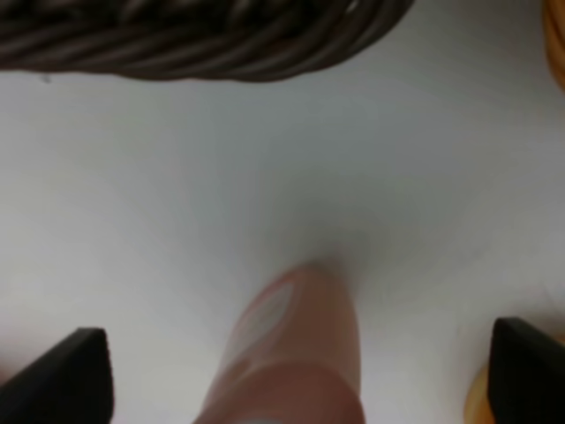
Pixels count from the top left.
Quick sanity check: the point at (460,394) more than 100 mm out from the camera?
yes
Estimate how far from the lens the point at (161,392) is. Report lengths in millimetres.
198
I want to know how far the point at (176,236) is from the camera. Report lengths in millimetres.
194
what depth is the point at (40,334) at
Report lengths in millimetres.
197
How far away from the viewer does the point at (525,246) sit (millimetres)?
191
